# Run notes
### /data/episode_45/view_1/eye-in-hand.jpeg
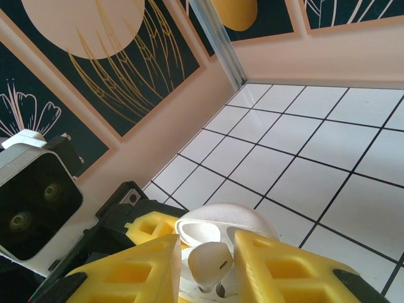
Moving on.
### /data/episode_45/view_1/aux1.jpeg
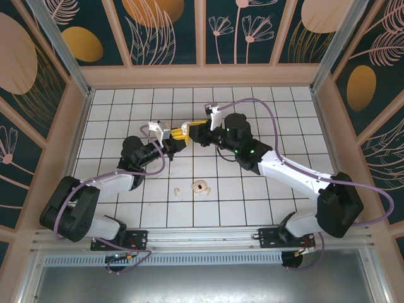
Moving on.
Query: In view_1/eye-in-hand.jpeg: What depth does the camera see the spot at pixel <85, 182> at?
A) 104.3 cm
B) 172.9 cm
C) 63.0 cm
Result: C) 63.0 cm
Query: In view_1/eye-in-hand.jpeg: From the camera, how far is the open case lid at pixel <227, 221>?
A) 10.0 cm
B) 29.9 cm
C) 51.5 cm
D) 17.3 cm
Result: A) 10.0 cm
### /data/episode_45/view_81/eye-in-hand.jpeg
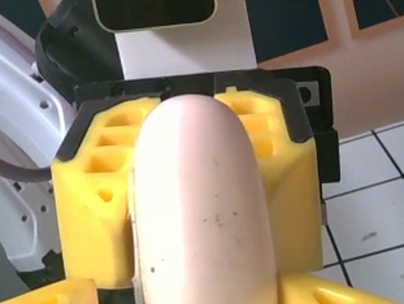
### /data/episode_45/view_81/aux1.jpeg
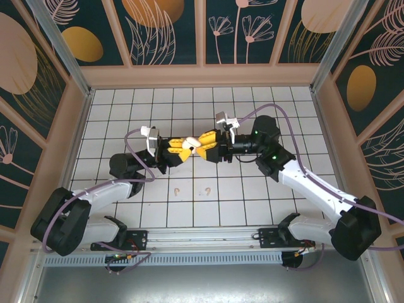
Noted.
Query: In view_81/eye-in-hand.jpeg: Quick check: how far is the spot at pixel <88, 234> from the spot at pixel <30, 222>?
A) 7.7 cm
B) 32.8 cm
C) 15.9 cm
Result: B) 32.8 cm
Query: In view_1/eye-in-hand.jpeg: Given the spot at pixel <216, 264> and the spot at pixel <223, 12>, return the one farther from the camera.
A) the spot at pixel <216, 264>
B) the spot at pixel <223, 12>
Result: B) the spot at pixel <223, 12>
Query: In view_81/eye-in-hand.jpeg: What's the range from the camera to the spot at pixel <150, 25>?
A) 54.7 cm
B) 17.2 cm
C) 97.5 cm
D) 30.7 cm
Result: B) 17.2 cm
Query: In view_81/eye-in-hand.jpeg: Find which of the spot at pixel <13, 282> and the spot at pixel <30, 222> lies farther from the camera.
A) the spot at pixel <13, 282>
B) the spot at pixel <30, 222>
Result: A) the spot at pixel <13, 282>
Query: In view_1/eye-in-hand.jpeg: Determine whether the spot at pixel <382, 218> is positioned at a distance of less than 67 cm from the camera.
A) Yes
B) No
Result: A) Yes
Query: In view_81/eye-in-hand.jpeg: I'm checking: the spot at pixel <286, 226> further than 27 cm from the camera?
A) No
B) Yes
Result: A) No
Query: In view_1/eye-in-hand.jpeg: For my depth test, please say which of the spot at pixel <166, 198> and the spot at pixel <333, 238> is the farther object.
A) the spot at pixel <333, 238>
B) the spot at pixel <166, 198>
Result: B) the spot at pixel <166, 198>
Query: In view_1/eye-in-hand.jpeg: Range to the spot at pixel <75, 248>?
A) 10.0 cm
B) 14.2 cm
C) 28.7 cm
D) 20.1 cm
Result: B) 14.2 cm
